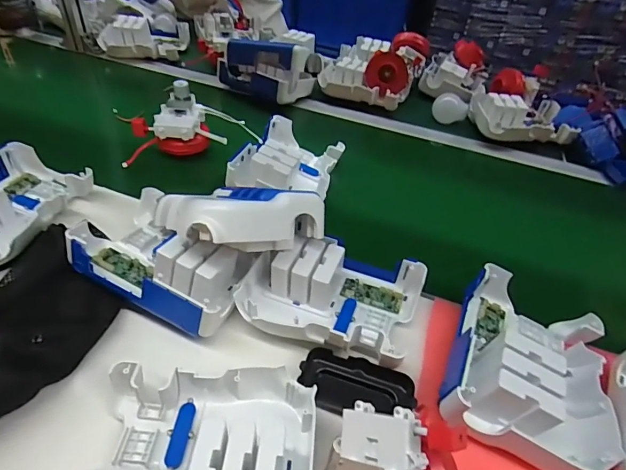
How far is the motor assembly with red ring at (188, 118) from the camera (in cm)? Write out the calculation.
Opposite edges: (121, 165), (262, 138)
Physical size ≈ 23.5 cm
Size in pixels = √((262 − 121)² + (165 − 138)²) = 144 px
Focal length ≈ 410 px
Depth = focal length × physical size / size in pixels = 410 × 23.5 / 144 = 66.9 cm
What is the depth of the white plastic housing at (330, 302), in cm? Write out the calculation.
Opposite edges: (247, 272), (412, 319)
Physical size ≈ 19.1 cm
Size in pixels = √((412 − 247)² + (319 − 272)²) = 172 px
Depth = focal length × physical size / size in pixels = 410 × 19.1 / 172 = 45.5 cm
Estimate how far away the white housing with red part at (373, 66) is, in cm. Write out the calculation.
Opposite edges: (319, 73), (421, 72)
Physical size ≈ 23.5 cm
Size in pixels = √((421 − 319)² + (73 − 72)²) = 102 px
Depth = focal length × physical size / size in pixels = 410 × 23.5 / 102 = 94.5 cm
